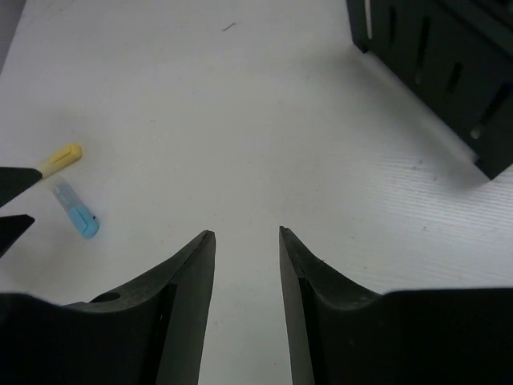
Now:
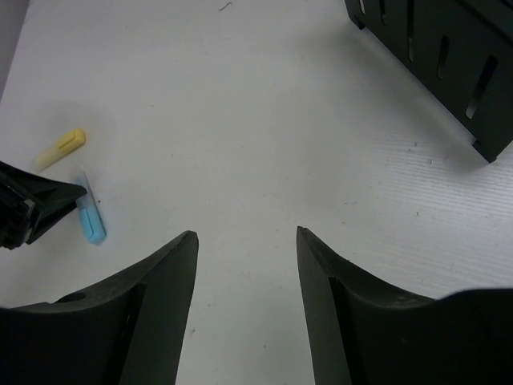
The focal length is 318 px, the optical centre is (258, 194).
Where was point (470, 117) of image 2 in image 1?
[476, 137]
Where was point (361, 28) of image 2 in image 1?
[364, 52]
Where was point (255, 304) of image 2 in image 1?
[264, 320]
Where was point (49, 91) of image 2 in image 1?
[42, 103]
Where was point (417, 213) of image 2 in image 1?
[424, 228]
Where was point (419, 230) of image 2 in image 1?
[427, 244]
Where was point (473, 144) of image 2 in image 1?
[475, 162]
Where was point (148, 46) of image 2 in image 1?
[150, 62]
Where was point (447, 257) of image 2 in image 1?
[455, 270]
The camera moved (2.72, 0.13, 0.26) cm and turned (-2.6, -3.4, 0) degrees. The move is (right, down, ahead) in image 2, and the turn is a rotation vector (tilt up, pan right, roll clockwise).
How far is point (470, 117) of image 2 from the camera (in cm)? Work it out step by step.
Same point in image 1: (476, 137)
Lens distortion: small
Without the rotation = (476, 137) rotated by (2.6, 3.4, 0) degrees = (507, 119)
Shift in x = 507 - 470 = 37 px
Pixels from centre = 507 - 258 = 249 px
Depth = (focal length · move right - pixels from centre · move ahead) / shift = (318 · 2.72 - 249 · 0.26) / 37 = (864.96 - 64.74) / 37 = 800.22 / 37 = 21.6 cm
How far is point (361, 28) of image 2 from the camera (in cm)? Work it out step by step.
Same point in image 1: (364, 52)
Lens distortion: small
Without the rotation = (364, 52) rotated by (2.6, 3.4, 0) degrees = (388, 31)
Shift in x = 388 - 361 = 27 px
Pixels from centre = 388 - 258 = 130 px
Depth = (focal length · move right - pixels from centre · move ahead) / shift = (318 · 2.72 - 130 · 0.26) / 27 = (864.96 - 33.8) / 27 = 831.16 / 27 = 30.8 cm
